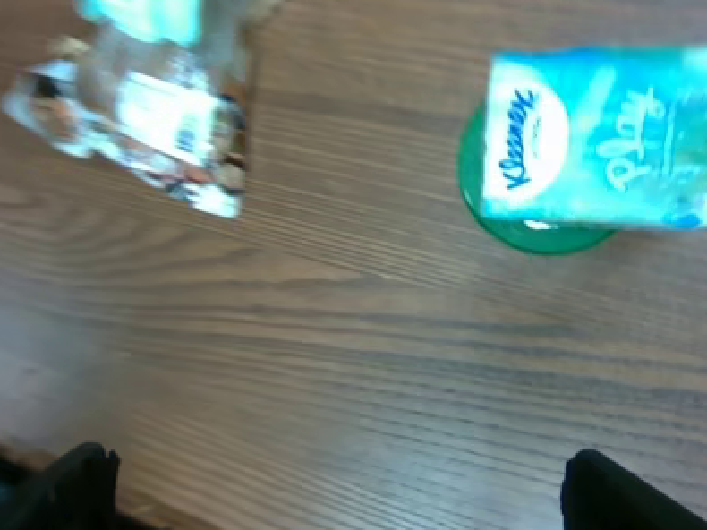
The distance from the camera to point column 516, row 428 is 297 mm.
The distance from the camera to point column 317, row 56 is 319 mm.
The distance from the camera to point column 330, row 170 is 323 mm.
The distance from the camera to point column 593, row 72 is 167 mm.
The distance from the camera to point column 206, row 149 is 322 mm.
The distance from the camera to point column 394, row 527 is 326 mm.
